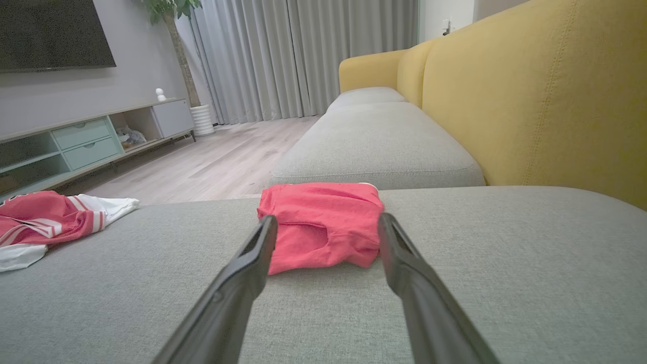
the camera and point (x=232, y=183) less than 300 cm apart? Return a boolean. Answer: true
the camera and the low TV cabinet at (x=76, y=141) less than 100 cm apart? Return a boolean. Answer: false
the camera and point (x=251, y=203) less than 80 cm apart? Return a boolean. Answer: true
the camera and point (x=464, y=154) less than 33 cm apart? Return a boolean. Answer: false
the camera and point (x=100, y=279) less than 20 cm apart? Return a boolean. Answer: false
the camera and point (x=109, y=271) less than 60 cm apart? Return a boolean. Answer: true
